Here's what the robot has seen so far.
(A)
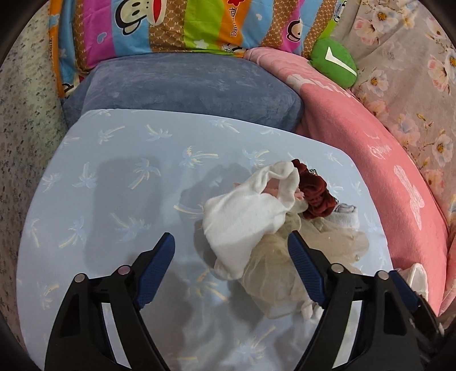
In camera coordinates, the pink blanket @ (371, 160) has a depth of 388 millimetres.
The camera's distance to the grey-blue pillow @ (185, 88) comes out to 374 millimetres.
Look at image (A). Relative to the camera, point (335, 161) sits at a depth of 356 millimetres.
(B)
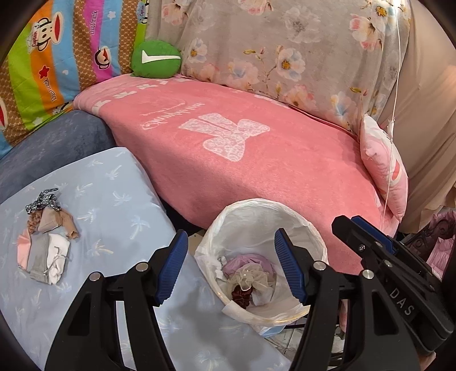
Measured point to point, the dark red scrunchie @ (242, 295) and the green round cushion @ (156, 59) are 1301 millimetres apart.
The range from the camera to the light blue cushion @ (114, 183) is 346 millimetres.
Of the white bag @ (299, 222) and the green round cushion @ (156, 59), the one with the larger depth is the green round cushion.
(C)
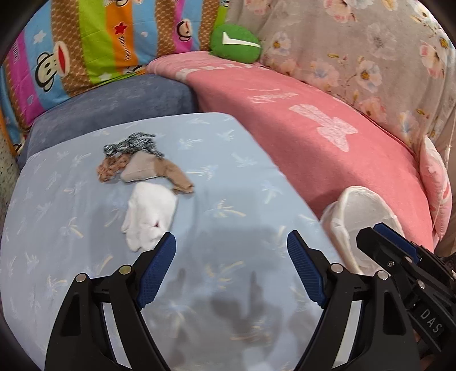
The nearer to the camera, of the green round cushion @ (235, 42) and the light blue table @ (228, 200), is the light blue table.
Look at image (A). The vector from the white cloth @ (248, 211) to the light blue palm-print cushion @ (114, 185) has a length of 178 millimetres.
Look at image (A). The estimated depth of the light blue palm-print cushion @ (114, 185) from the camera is 192 millimetres.
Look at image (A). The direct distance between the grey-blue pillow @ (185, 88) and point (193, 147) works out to 219 millimetres.
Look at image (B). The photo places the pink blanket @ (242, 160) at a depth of 426 millimetres.
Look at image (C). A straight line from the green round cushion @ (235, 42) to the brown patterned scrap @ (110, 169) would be 1123 millimetres long.
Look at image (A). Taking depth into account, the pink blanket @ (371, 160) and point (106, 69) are 869 millimetres apart.
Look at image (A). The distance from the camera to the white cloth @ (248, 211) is 128 millimetres.
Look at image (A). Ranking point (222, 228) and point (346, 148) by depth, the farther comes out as point (346, 148).
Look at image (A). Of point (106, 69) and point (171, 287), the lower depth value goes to point (171, 287).
